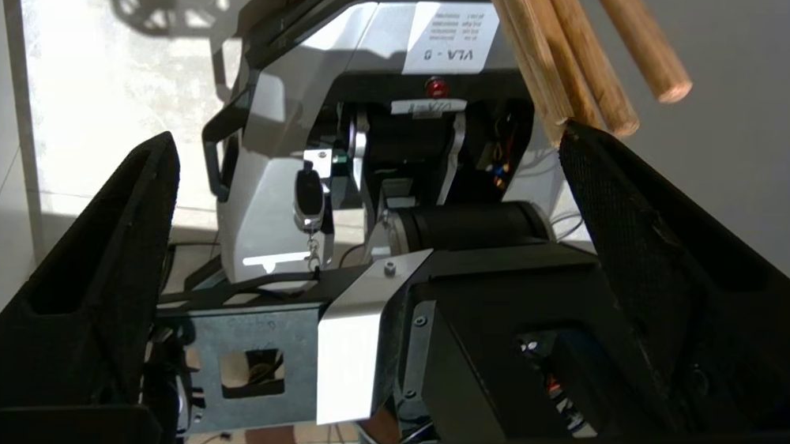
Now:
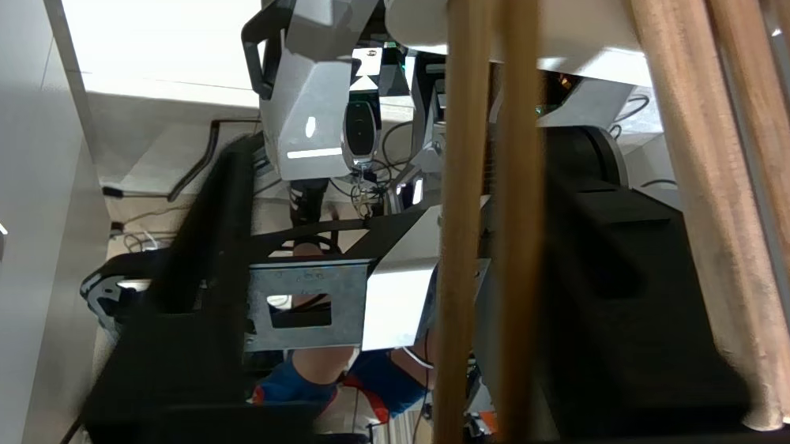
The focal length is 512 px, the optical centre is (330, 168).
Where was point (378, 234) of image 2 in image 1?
[327, 285]
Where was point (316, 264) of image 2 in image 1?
[266, 309]
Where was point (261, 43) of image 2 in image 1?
[220, 143]
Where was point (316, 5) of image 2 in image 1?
[270, 102]
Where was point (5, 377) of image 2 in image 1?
out of view
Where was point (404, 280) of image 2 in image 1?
[355, 325]
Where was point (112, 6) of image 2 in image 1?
[80, 125]
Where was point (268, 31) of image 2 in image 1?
[227, 131]
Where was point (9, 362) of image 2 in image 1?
out of view
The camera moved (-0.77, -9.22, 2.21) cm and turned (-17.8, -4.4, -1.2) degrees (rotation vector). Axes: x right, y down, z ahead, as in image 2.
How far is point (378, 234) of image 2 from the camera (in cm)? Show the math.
Match in image 1: (327, 285)
Lens distortion: small
Corrected for the turn = (327, 285) rotated by (17.8, 4.4, 1.2) degrees = (366, 124)
Shift in y = 124 - 234 = -110 px
Pixels from centre = 124 - 168 = -44 px
Depth = (focal length * move down - pixels from centre * move ahead) / shift = (512 * (-9.22) - (-44) * 2.21) / (-110) = (-4720.64 - (-97.24)) / (-110) = -4623.4 / (-110) = 42.0 cm
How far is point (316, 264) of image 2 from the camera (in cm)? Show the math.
Match in image 1: (266, 309)
Lens distortion: small
Corrected for the turn = (266, 309) rotated by (17.8, 4.4, 1.2) degrees = (306, 145)
Shift in y = 145 - 264 = -119 px
Pixels from centre = 145 - 168 = -23 px
Depth = (focal length * move down - pixels from centre * move ahead) / shift = (512 * (-9.22) - (-23) * 2.21) / (-119) = (-4720.64 - (-50.83)) / (-119) = -4669.81 / (-119) = 39.2 cm
